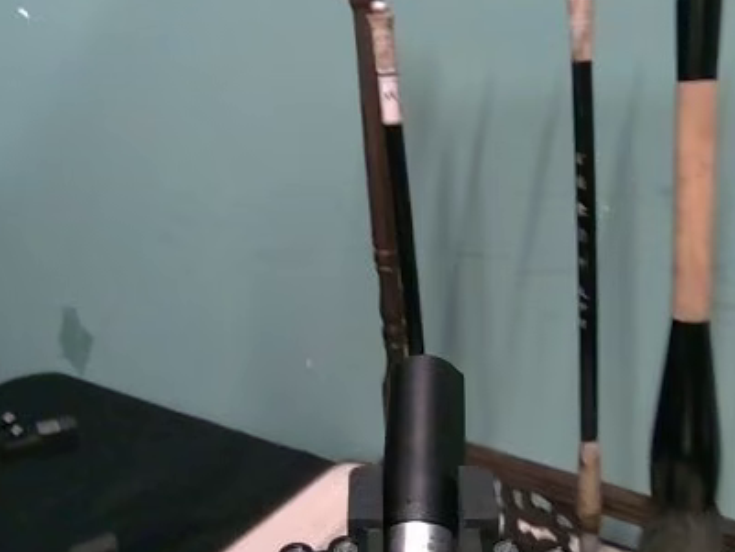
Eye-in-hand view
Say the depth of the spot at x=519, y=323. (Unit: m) 0.437 m.
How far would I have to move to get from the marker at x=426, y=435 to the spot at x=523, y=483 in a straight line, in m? 0.188 m.
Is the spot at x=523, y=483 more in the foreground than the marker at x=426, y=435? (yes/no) No.
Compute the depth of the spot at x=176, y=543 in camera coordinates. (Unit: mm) 484 mm.
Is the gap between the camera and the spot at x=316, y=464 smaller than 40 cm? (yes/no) No.
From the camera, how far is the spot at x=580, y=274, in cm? 27.5 cm.
